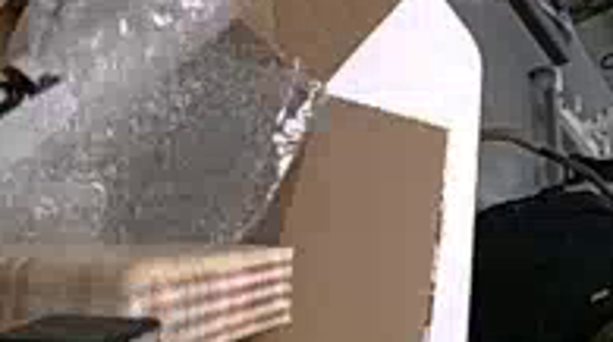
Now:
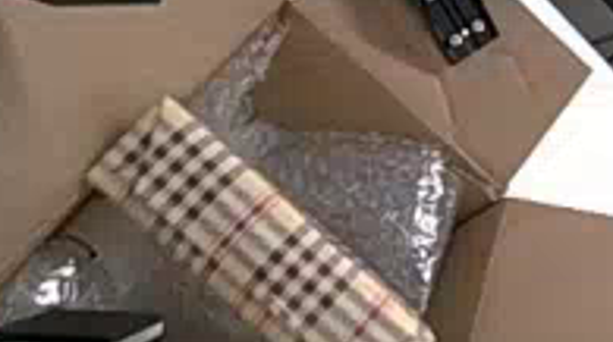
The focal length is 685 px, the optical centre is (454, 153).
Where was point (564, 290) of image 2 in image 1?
[348, 237]
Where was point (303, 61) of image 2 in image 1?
out of view
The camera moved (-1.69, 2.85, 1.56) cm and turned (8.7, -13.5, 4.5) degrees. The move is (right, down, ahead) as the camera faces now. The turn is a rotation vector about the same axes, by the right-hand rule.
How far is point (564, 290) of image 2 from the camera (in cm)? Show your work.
Same point in image 1: (348, 237)
Lens distortion: small
Corrected for the turn = (348, 237) rotated by (-8.7, 13.5, -4.5) degrees = (521, 347)
Shift in y = 347 - 290 = 57 px
Pixels from centre = 347 - 153 = 194 px
Depth = (focal length × move down - pixels from centre × move ahead) / shift = (685 × 2.85 - 194 × 1.56) / 57 = (1952.25 - 302.64) / 57 = 1649.61 / 57 = 28.9 cm
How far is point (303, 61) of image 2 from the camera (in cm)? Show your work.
Same point in image 1: out of view, so can't triangulate
Depth by eye ≈ 31.5 cm
